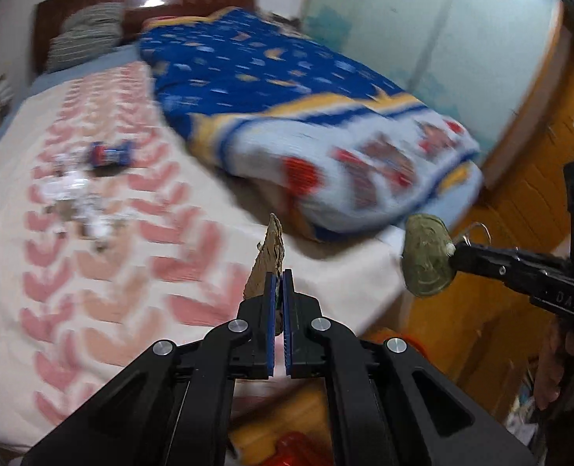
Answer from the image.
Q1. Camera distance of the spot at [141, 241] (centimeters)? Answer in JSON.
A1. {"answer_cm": 27.7}

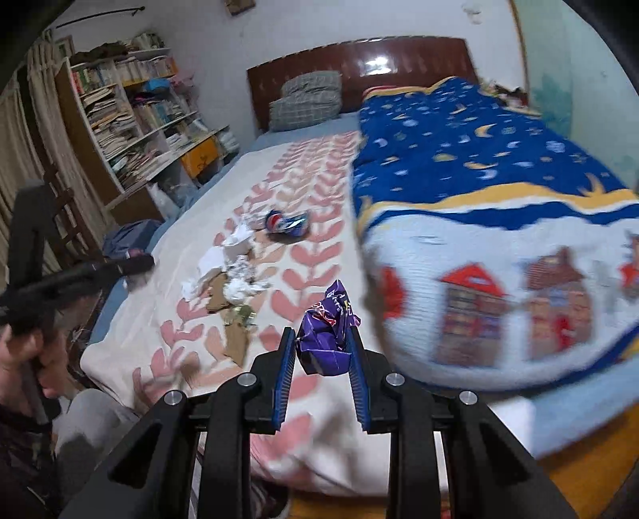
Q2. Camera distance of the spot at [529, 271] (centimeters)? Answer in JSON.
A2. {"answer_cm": 18.5}

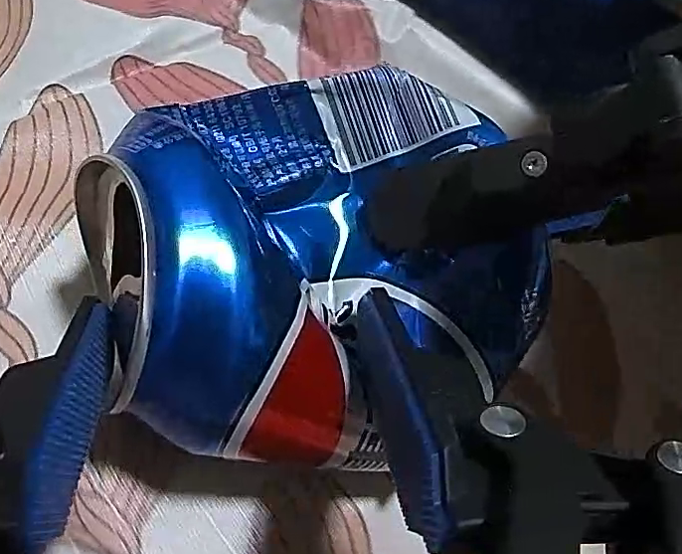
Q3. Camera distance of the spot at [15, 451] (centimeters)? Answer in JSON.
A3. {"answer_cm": 6.9}

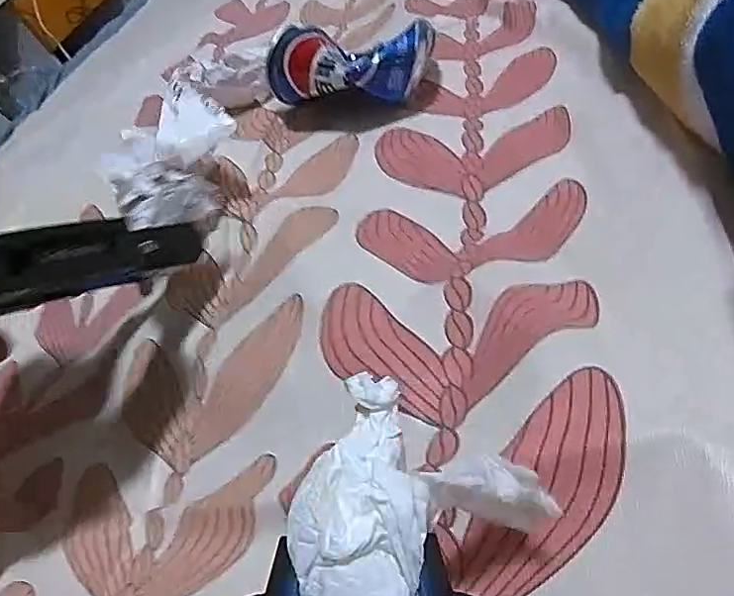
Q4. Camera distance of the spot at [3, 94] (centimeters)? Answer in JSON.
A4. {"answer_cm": 123.1}

